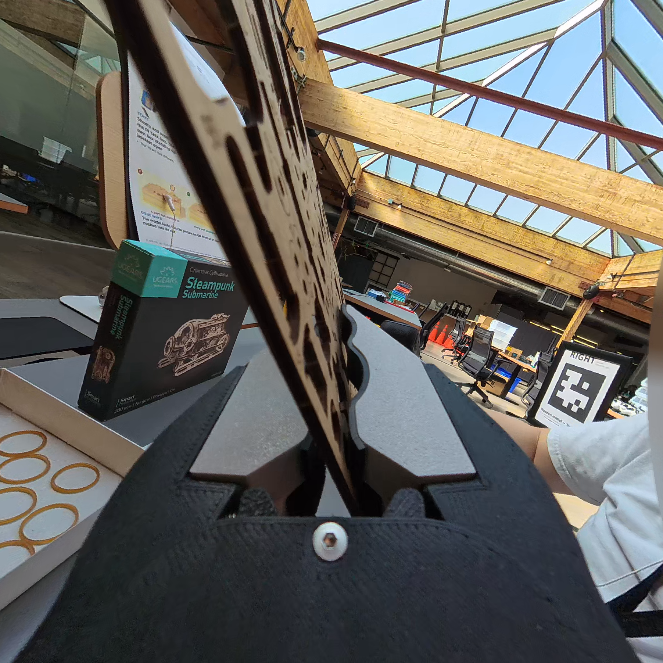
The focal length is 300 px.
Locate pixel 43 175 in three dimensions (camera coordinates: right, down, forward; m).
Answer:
(-3.344, -1.808, 3.569)

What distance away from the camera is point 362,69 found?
4.98 metres

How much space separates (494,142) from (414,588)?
5.10 metres

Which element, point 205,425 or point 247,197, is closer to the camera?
point 247,197

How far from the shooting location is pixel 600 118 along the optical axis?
4508 mm

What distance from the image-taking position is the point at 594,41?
13.445 feet

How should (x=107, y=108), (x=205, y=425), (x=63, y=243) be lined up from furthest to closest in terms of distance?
1. (x=63, y=243)
2. (x=107, y=108)
3. (x=205, y=425)

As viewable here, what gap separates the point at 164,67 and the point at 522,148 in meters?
5.11

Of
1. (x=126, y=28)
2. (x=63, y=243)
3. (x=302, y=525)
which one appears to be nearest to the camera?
(x=126, y=28)

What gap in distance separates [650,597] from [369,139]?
5.07m

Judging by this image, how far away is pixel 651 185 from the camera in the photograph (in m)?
3.45

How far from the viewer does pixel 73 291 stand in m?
2.48

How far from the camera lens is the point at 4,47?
300.6cm

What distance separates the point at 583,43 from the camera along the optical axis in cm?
414.8

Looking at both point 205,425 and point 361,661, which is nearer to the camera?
point 361,661

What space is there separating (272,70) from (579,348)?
3.851ft

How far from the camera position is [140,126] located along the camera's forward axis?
402mm

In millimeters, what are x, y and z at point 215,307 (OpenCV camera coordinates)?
(-142, -29, 368)

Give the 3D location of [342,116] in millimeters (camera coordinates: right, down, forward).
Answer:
(173, -3145, 4395)

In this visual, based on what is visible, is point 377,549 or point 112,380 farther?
point 112,380

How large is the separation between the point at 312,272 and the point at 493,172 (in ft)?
16.05

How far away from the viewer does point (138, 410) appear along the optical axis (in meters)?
0.32

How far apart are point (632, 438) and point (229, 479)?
51.1 centimetres
